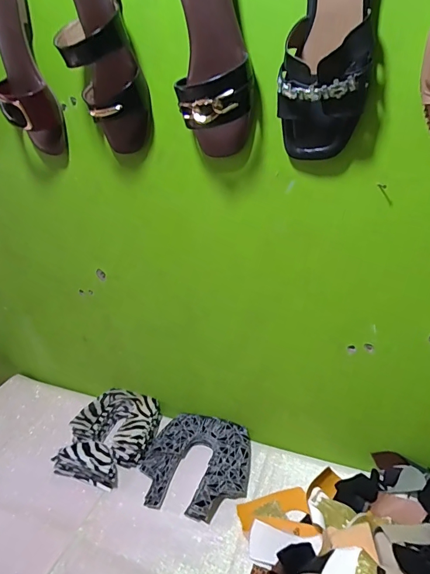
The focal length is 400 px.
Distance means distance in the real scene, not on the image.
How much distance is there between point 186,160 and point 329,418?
0.502m

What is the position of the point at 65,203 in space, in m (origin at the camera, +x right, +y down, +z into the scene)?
(-0.269, -0.150, 0.720)

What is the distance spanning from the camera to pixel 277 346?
0.678 meters

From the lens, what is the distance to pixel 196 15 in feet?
1.477

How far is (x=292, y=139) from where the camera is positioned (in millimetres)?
486

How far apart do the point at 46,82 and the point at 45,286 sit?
516 millimetres

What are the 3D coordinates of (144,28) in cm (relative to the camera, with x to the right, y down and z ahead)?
(-8.9, -32.5, 50.2)

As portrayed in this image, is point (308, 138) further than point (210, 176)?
No

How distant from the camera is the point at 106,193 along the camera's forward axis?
0.646 m

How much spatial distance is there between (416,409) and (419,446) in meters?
0.071

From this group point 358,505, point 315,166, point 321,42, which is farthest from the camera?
point 358,505

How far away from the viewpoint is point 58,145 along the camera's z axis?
0.634 m

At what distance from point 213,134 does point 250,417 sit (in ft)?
1.731

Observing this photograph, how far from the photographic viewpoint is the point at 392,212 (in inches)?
19.45

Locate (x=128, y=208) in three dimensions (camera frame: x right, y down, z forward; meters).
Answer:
(-0.140, -0.125, 0.642)

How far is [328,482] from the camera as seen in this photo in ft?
2.264

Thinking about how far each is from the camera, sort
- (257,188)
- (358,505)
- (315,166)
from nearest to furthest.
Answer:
(315,166), (257,188), (358,505)

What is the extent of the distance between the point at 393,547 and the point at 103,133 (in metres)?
0.651

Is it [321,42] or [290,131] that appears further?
[290,131]

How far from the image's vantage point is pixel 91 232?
0.711 meters

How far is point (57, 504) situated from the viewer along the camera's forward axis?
2.378 ft

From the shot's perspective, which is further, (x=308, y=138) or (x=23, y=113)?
(x=23, y=113)

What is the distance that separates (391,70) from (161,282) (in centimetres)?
46.3
